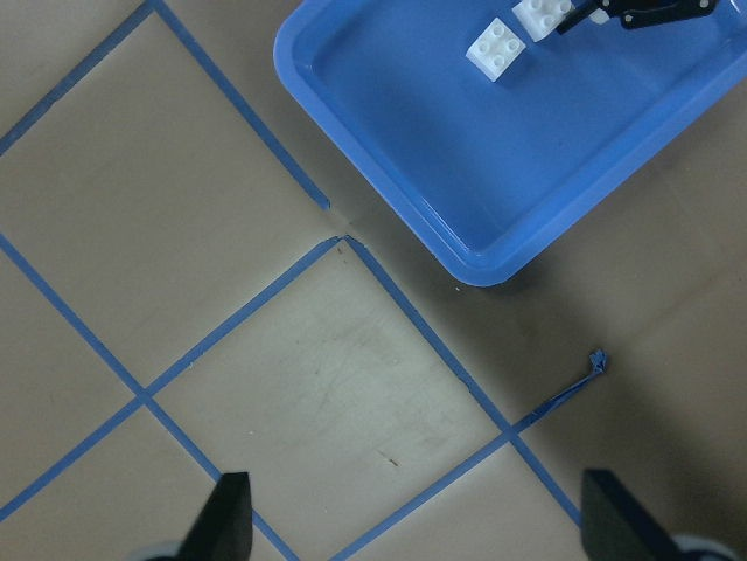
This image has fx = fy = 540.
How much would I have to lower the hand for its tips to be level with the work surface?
I'd estimate 32cm.
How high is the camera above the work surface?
The camera is at 47cm.
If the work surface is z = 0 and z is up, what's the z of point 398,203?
It's 3cm up.
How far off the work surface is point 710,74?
Its height is 2cm.
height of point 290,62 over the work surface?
It's 3cm up.
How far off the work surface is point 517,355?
It's 0cm up.
